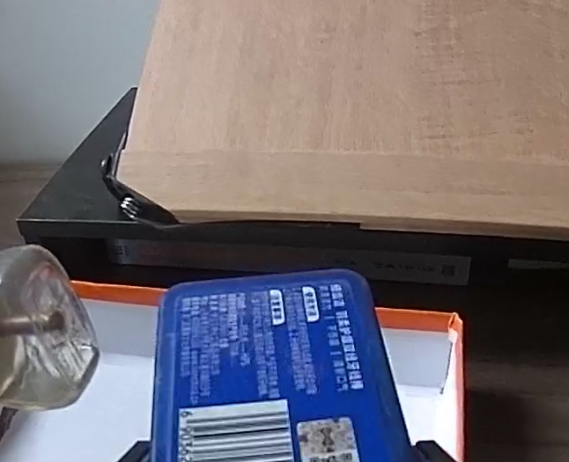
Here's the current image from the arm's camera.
The depth of the surface at (380, 428) is 4.9 in.
The actual distance between the blue box near (279, 413) and the tilted wooden board near (455, 52) is close to 10.6 in.
The straight-line distance between the surface at (380, 428) and the surface at (322, 47) is 10.6 in.
From the lens, the surface at (343, 330) is about 5.7 in away.
Comparing the tilted wooden board near (455, 52) with the blue box near (279, 413), the nearer to the camera is the blue box.
